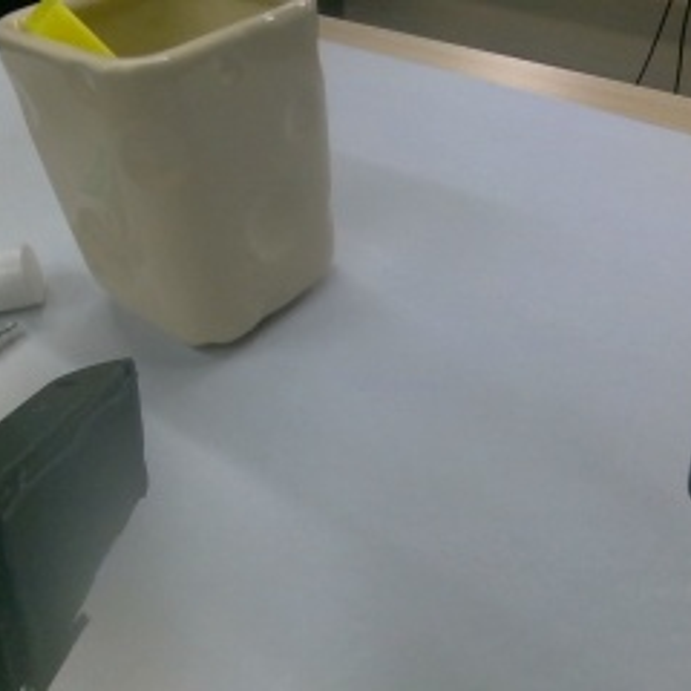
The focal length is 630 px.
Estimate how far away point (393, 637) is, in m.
0.157
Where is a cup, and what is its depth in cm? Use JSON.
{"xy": [179, 156], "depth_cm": 17.5}
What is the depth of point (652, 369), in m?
0.219
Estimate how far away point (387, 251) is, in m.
0.276
